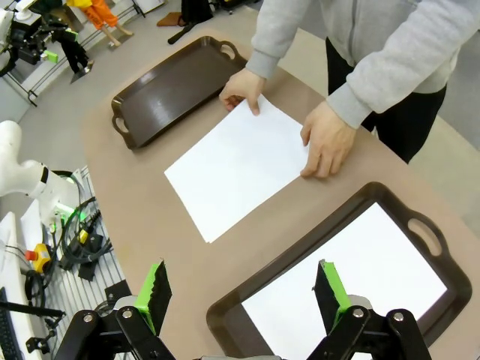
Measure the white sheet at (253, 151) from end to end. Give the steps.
Physical size ≈ 30.1 cm
Edge pixels: (184, 205), (294, 120)
Size in pixels = √((294 - 184)² + (205 - 120)²) = 139 px
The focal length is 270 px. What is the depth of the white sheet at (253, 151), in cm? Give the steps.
Depth = focal length · physical size / size in pixels = 270 · 30.1 / 139 = 58.5 cm
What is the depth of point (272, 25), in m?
0.473
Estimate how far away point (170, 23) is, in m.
2.690
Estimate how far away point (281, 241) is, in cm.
47.3
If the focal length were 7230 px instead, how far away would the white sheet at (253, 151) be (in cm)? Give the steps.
Depth = focal length · physical size / size in pixels = 7230 · 30.1 / 139 = 1565.6 cm
